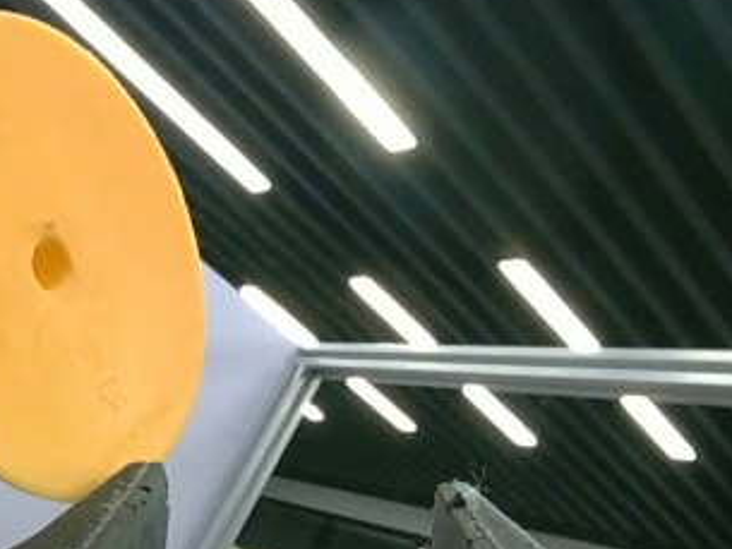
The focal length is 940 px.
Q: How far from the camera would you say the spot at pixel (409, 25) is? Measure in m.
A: 2.348 m.
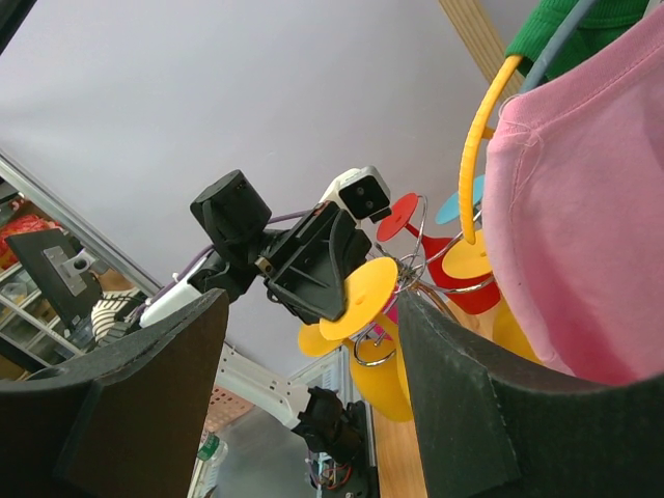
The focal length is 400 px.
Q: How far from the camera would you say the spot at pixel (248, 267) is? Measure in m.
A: 0.458 m.
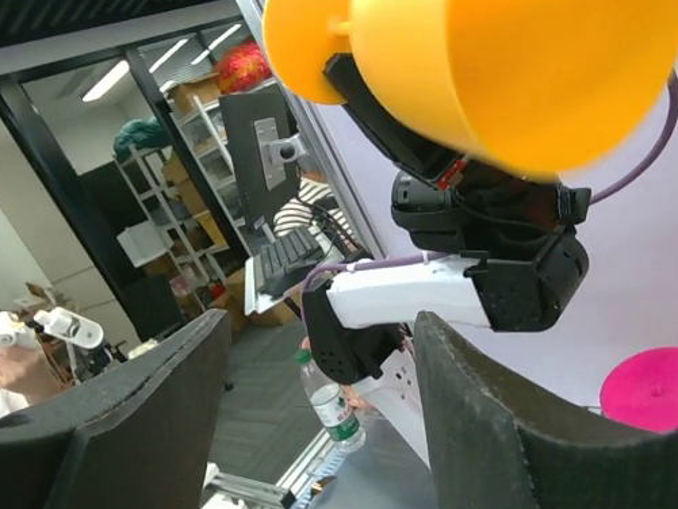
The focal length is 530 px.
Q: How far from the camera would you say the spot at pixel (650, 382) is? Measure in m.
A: 0.356 m.
